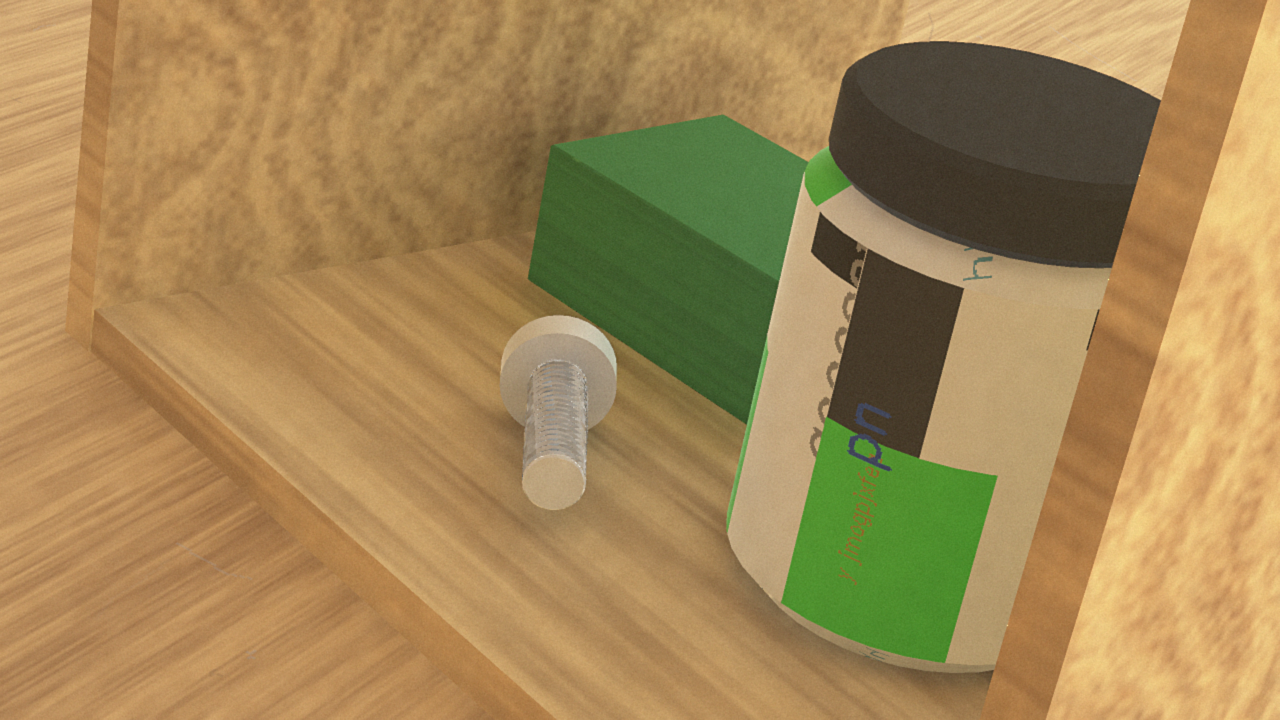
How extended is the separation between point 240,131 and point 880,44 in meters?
0.188

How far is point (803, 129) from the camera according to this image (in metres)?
0.618

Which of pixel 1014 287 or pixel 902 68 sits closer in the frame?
pixel 1014 287

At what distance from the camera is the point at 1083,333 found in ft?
1.315

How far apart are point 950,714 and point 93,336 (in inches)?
7.60

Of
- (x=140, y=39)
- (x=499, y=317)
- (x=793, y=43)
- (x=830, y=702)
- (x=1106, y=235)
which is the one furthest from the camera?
(x=793, y=43)

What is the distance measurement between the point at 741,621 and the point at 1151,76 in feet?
1.306

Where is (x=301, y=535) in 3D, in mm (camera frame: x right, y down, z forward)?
(-62, 32, 454)

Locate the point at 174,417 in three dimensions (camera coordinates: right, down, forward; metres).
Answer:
(-0.091, 0.011, 0.483)

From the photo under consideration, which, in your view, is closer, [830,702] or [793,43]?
[830,702]

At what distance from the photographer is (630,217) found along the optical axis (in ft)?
1.703

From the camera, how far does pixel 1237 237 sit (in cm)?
29.6

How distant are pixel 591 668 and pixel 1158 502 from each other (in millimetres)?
133

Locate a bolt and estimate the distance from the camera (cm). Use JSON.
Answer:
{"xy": [557, 402], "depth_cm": 46.4}

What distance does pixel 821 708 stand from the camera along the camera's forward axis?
0.420 metres

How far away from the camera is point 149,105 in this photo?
48.6 centimetres

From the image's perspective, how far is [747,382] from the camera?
1.649 feet

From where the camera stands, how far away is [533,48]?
54.5 centimetres
